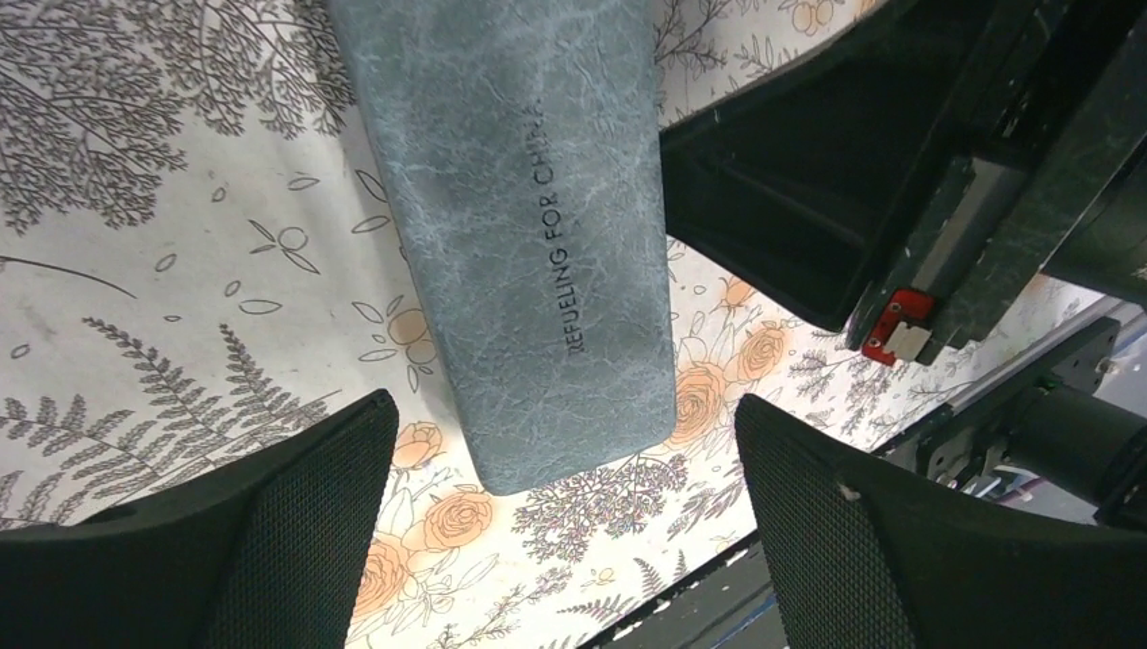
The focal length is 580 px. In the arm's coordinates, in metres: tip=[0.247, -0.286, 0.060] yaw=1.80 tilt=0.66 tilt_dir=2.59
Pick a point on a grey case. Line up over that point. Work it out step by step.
Grey case: at (507, 87)
Spot straight below the gripper: (540, 377)
Offset right in the image ~ -0.006 m
Offset up in the image ~ 0.074 m
Image right, in the arm's axes = (cos(yaw), sin(yaw)) = (cos(1.80), sin(1.80)) = (-0.227, 0.974)
Image up, in the arm's axes = (-sin(yaw), cos(yaw)) = (-0.974, -0.227)
Move = offset right * image right + offset up * image up = -0.006 * (-0.227, 0.974) + 0.074 * (-0.974, -0.227) = (-0.071, -0.023) m
Goal = tip + move = (0.247, -0.286) + (-0.071, -0.023) = (0.176, -0.309) m
Length of the move = sqrt((-0.071)**2 + (-0.023)**2) = 0.075 m
Lined up before the move (within 0.02 m)? 0.075 >= 0.02, so no
